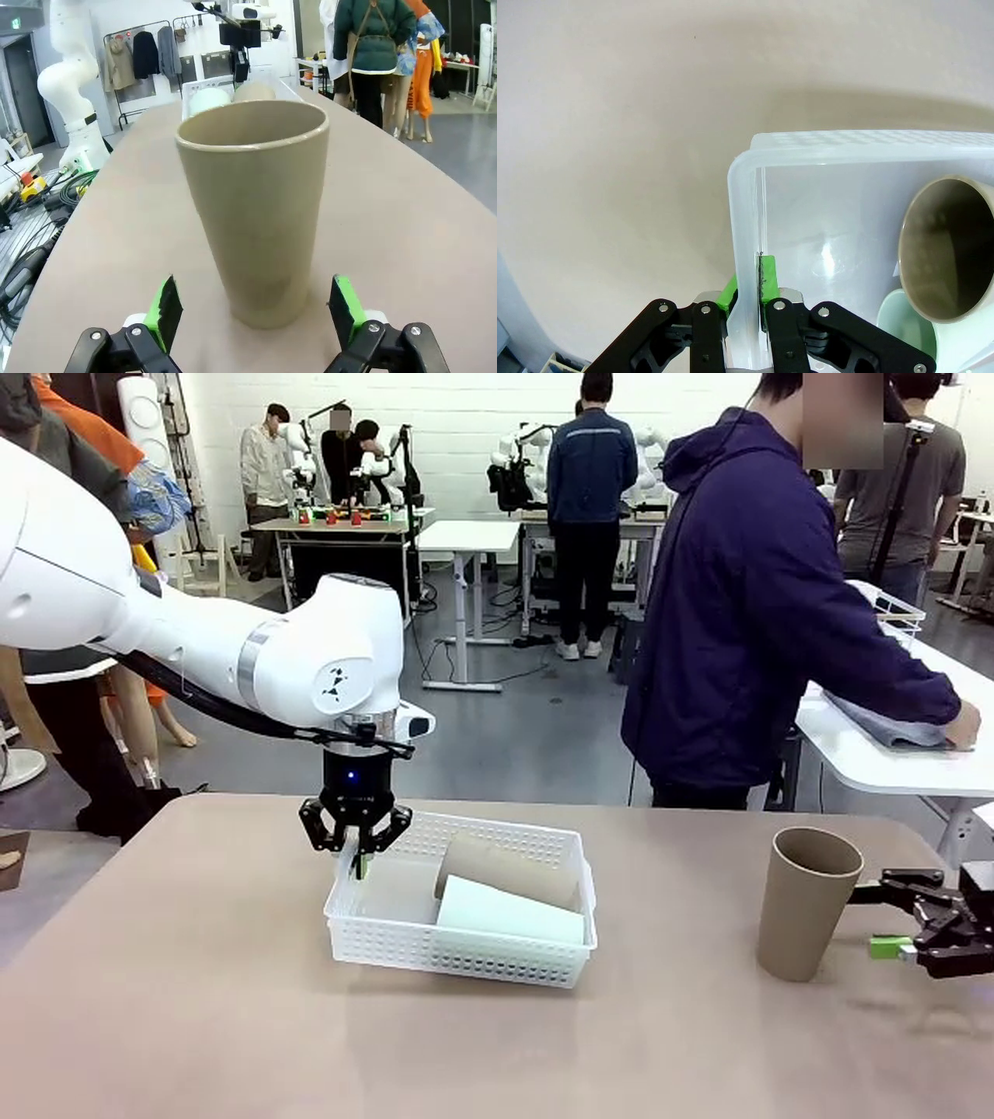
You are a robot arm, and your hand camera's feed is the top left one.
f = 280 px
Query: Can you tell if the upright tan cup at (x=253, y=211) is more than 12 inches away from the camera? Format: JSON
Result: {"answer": false}
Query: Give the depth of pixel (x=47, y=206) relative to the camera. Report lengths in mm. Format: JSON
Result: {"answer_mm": 670}
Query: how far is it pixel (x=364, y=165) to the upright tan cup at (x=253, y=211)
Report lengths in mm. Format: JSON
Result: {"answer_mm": 338}
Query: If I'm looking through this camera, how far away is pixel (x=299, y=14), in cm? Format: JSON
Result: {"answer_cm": 348.1}
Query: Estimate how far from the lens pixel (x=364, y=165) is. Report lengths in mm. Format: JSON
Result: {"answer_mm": 420}
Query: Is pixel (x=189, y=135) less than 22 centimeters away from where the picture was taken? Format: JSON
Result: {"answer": true}
